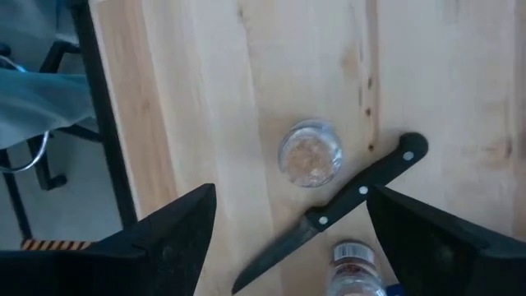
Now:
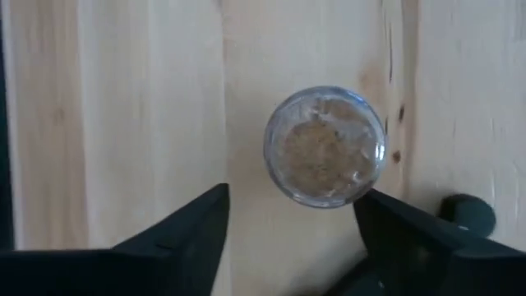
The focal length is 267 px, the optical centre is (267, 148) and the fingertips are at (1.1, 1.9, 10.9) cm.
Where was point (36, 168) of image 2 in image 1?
[135, 137]
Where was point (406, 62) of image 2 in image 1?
[371, 47]
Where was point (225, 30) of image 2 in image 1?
[249, 38]
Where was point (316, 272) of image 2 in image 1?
[322, 192]
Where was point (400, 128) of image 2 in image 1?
[370, 93]
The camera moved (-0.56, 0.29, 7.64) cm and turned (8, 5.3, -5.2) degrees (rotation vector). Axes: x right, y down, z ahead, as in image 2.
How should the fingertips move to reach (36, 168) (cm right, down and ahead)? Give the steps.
Match in image 1: (135, 137)
Lens distortion: small
Corrected for the turn = (135, 137) rotated by (-8, -5.3, 5.2) degrees = (102, 161)
Disparity in x = 102 - 36 = 66 px
Pixels from centre = 102 - 267 = -165 px
Depth = (focal length × move right - pixels from centre × move ahead) / disparity = (267 × (-0.56) - (-165) × 7.64) / 66 = (-149.52 - (-1260.6)) / 66 = 1111.08 / 66 = 16.8 cm
Right of the camera ≈ -14.8 cm
Down from the camera ≈ 1.3 cm
Offset = (right, down, depth) - fingertips = (-14.8, 1.3, 16.8) - (1.1, 1.9, 10.9) = (-15.9, -0.6, 5.9) cm
If I closed now, would that point be between the fingertips? no
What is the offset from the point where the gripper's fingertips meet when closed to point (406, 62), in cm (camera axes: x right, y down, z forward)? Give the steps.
Match in image 1: (371, 47)
Lens distortion: small
Corrected for the turn = (371, 47) rotated by (-8, -5.3, 5.2) degrees = (347, 98)
Disparity in x = 347 - 406 = -59 px
Pixels from centre = 347 - 267 = 80 px
Depth = (focal length × move right - pixels from centre × move ahead) / disparity = (267 × (-0.56) - 80 × 7.64) / (-59) = (-149.52 - 611.2) / (-59) = -760.72 / (-59) = 12.9 cm
Right of the camera = (x - centre x) × depth / focal length = (406 - 267) × 12.9 / 267 = 6.7 cm
Down from the camera = (y - centre y) × depth / focal length = (62 - 148) × 12.9 / 267 = -4.2 cm
Offset = (right, down, depth) - fingertips = (6.7, -4.2, 12.9) - (1.1, 1.9, 10.9) = (5.6, -6.1, 2.0) cm
If I closed now, would that point be between the fingertips? no
